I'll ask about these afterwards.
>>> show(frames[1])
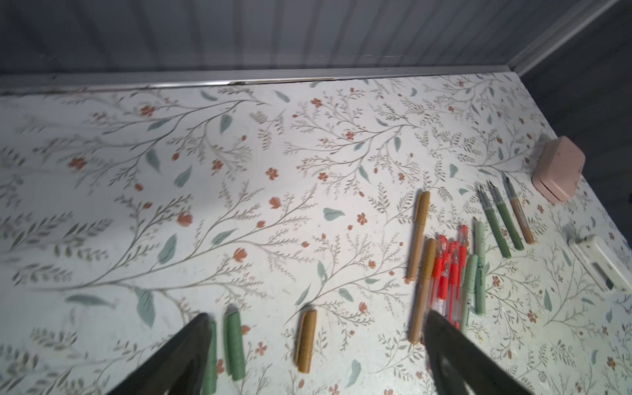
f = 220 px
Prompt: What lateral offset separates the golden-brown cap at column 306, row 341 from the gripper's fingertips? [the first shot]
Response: 0.010m left

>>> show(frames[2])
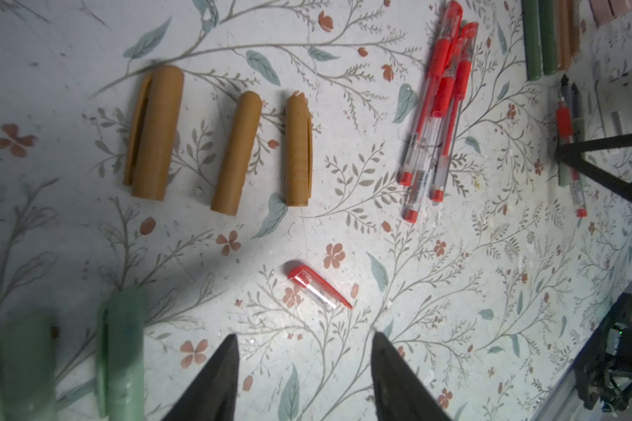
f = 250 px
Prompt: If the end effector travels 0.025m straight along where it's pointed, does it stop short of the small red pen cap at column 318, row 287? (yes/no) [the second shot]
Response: yes

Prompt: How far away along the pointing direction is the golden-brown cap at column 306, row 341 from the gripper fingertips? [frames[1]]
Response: 0.086m

